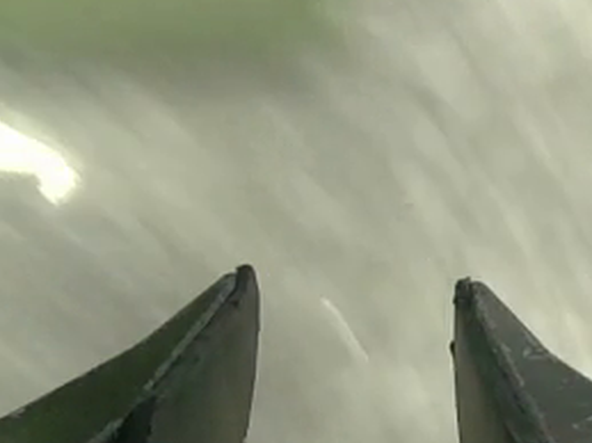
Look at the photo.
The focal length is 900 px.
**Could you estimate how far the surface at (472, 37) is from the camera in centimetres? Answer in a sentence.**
The surface at (472, 37) appears at a camera distance of 39.6 centimetres.

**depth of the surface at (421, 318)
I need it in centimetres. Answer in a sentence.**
Seen from the camera, the surface at (421, 318) lies at a depth of 39.2 centimetres.

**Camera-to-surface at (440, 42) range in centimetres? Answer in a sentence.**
In this image, the depth of the surface at (440, 42) is roughly 39.1 centimetres.

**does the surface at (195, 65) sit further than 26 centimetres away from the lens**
Yep.

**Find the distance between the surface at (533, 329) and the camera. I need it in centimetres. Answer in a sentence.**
The estimated depth of the surface at (533, 329) from the camera is 41.0 centimetres.

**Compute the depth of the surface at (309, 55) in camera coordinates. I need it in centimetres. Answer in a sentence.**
Measured from the camera, the surface at (309, 55) is 37.3 centimetres away.

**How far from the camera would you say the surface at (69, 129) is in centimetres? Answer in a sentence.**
The surface at (69, 129) sits 34.5 centimetres from the camera.

